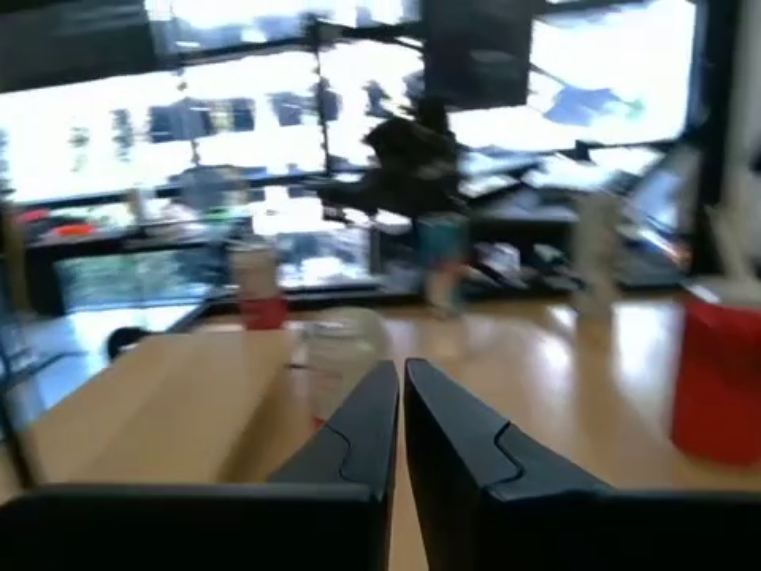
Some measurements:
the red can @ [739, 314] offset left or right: Right by 24.0 centimetres
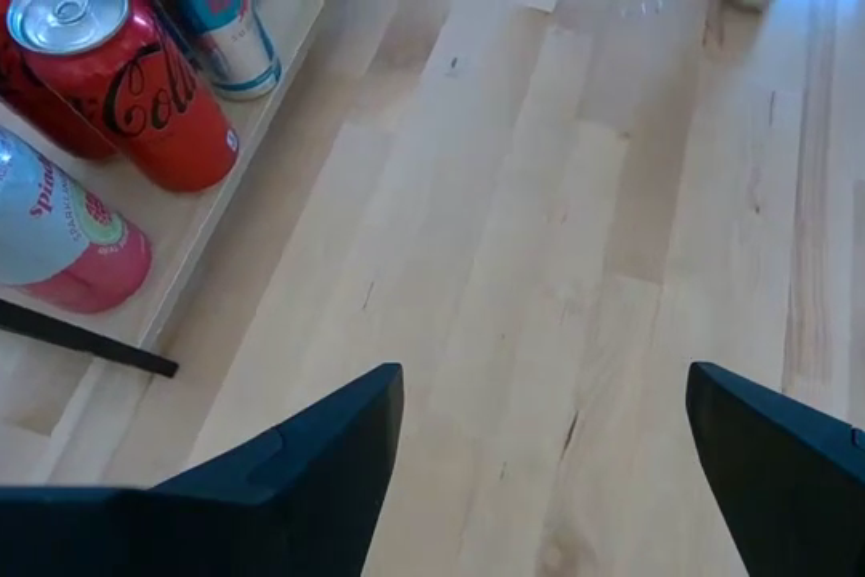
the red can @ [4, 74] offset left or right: Left by 27.9 centimetres
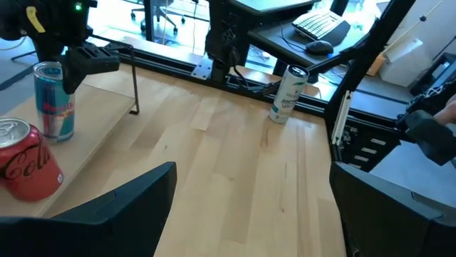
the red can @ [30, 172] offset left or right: Left by 27.4 centimetres
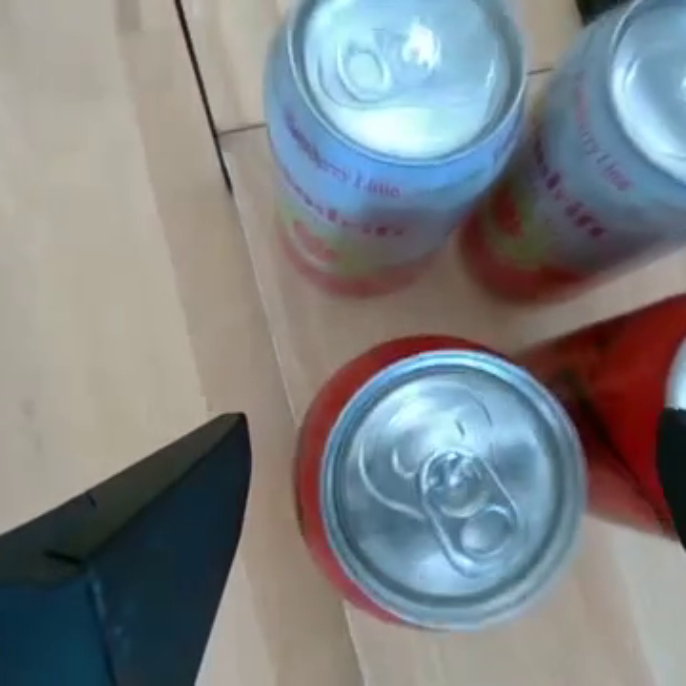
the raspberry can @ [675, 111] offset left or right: Right by 5.6 centimetres
